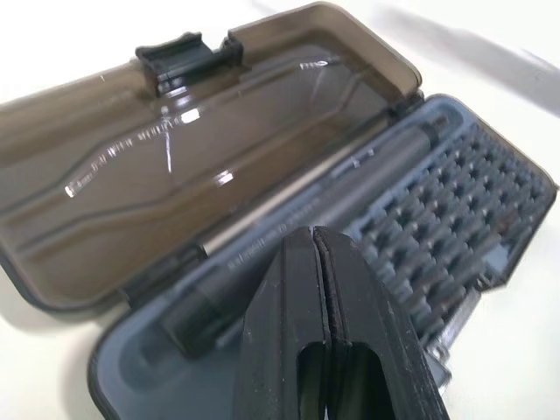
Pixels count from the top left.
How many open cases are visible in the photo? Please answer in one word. One
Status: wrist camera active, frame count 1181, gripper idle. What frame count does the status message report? The reported frame count is 1181.
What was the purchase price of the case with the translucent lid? The photo cannot tell.
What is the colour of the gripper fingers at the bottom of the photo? The gripper fingers are black.
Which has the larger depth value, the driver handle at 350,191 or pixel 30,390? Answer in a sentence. The farther one is the driver handle at 350,191.
